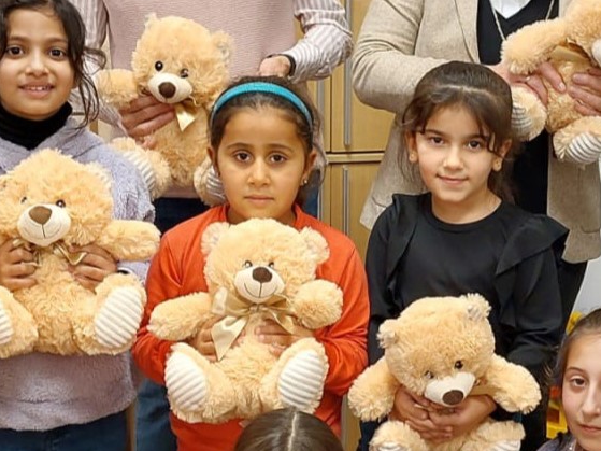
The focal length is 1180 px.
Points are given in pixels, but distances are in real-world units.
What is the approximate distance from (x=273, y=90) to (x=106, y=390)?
1.85ft

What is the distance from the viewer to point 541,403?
1.98 m

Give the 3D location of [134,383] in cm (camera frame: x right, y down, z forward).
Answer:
(-29, 28, 214)

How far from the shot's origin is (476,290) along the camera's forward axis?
79.1 inches

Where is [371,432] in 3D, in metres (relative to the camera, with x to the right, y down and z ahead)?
(0.13, 0.36, 2.06)

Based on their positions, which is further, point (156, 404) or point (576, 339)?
point (156, 404)

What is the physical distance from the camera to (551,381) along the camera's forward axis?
2.03 metres

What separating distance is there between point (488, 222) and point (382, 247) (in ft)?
0.64

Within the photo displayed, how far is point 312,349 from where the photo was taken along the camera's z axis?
72.8 inches

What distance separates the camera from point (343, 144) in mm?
3052

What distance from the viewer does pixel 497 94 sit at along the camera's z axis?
198 cm

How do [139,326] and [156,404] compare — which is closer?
[139,326]

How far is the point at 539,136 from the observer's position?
7.07 ft

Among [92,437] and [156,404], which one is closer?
[92,437]

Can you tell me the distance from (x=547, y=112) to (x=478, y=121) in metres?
0.18

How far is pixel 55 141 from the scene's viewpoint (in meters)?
1.99

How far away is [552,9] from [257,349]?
2.84 feet

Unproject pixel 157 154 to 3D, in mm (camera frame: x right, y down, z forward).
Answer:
(-256, -130, 2170)

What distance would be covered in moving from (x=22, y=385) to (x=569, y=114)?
1.03m

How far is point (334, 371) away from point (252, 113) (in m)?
0.45

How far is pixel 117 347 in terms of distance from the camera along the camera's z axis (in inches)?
72.4
